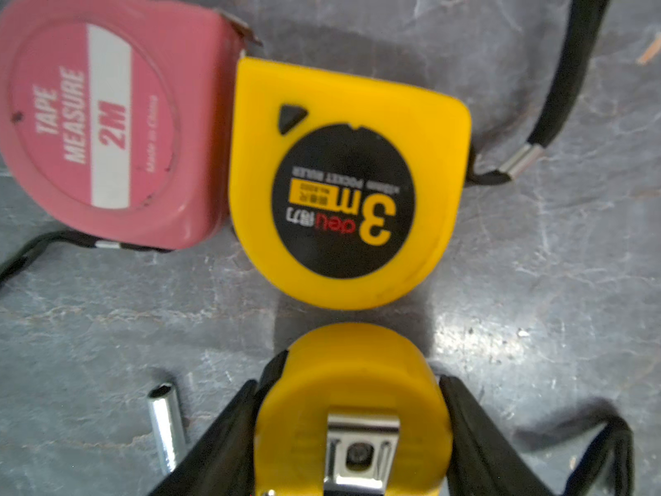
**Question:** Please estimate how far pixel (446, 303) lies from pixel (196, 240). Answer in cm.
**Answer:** 8.5 centimeters

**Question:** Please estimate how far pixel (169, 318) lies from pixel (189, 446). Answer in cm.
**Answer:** 6.0 centimeters

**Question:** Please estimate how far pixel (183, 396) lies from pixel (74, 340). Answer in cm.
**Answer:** 4.7 centimeters

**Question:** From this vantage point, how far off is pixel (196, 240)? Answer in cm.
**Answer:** 8.4 centimeters

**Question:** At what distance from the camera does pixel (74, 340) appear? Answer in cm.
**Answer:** 11.9 centimeters

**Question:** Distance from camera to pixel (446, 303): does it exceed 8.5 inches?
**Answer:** No

